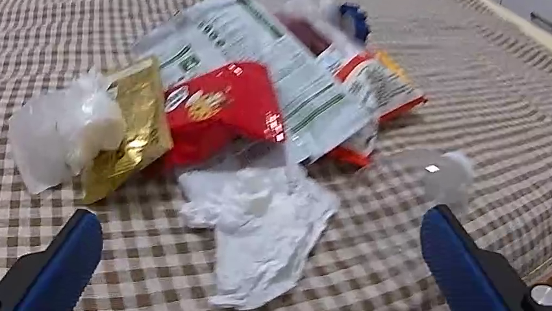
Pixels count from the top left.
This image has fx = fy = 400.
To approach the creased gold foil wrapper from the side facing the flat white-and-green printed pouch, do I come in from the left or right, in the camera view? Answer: right
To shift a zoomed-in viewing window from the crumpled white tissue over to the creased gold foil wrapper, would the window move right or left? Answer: left
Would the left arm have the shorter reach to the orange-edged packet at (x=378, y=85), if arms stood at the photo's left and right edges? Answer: no
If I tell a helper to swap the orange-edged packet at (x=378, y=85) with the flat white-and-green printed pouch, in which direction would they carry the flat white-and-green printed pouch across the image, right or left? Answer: right
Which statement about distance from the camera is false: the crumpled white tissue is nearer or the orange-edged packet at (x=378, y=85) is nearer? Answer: the orange-edged packet is nearer
